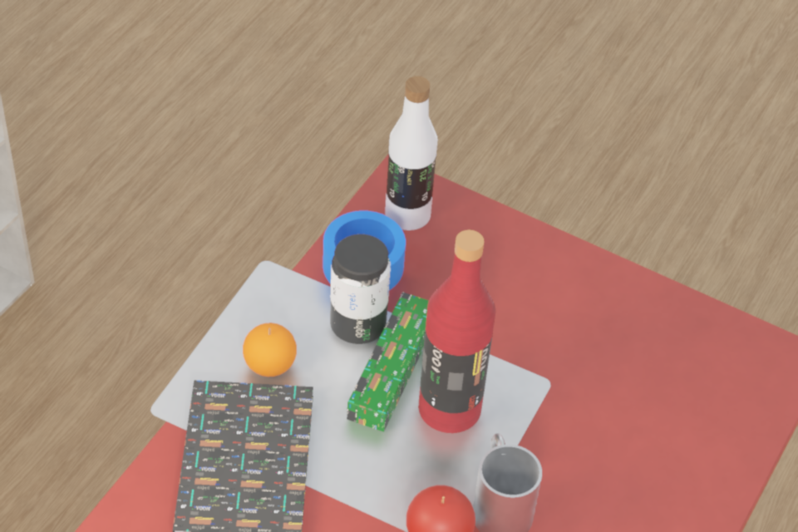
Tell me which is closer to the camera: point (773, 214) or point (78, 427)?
point (78, 427)

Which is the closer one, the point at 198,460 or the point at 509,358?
the point at 198,460

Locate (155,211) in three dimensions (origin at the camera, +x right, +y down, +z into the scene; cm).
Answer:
(-48.9, -10.9, 340.9)

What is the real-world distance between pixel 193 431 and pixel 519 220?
1.772ft

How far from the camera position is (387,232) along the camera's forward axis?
7.060ft

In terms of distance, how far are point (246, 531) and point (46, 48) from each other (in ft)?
6.791

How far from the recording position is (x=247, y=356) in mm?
2013

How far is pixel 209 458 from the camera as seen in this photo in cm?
194.0

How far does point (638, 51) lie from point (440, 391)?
6.592 ft

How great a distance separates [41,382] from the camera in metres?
3.120

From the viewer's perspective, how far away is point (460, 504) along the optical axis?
6.095ft

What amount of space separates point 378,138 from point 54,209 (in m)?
0.688

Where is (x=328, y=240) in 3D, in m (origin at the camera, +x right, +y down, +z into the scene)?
(-0.088, -0.032, 2.126)

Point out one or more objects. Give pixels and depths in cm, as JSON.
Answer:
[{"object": "box", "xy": [390, 364], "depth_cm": 201.9}, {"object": "bottle", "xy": [457, 342], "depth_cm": 187.0}]

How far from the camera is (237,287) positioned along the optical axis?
3291 millimetres

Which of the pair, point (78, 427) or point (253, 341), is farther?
point (78, 427)

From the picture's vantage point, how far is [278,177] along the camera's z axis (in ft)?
11.437

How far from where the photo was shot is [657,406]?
2.043 metres
